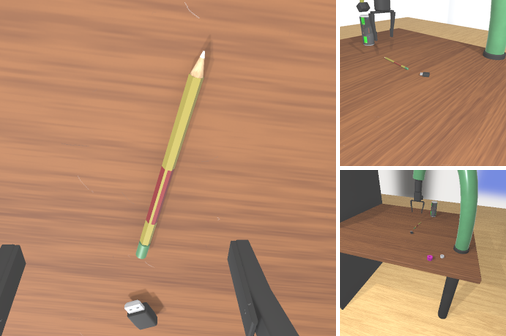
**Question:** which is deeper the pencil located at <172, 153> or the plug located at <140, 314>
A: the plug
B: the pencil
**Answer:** A

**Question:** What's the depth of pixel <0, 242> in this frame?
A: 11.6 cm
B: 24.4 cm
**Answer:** B

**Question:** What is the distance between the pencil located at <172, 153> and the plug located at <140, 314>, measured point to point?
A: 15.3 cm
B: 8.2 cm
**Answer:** A

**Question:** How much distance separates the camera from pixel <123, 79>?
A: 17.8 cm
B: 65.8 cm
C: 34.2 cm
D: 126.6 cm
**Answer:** A

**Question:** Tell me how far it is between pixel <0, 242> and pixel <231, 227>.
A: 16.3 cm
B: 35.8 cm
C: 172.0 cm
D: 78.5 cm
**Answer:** A

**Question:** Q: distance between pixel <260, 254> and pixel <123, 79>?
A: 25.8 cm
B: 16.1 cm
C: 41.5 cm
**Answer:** B

